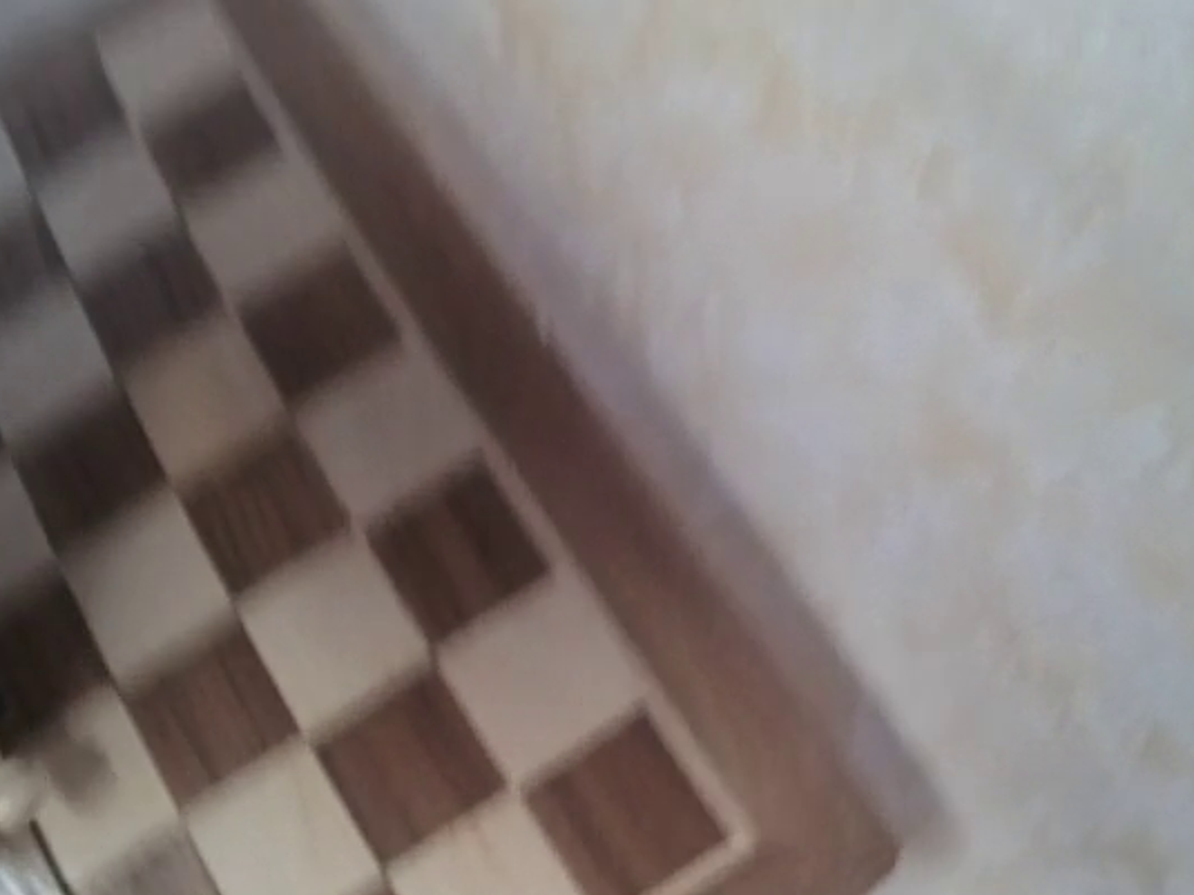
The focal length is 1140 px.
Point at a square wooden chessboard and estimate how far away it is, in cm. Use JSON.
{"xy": [447, 753], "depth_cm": 21.6}
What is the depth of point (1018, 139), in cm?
28.7
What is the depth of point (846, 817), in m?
0.211
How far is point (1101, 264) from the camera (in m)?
0.275
